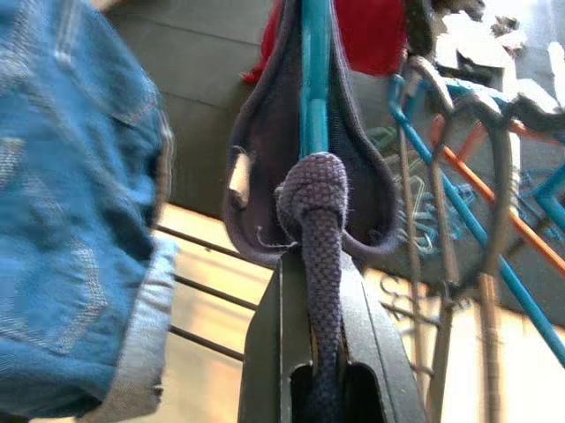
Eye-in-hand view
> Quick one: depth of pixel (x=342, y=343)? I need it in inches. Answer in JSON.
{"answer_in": 2.7}
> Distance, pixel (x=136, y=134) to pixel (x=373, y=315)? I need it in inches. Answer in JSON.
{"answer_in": 12.5}
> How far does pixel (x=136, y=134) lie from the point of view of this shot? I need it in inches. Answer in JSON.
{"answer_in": 13.2}
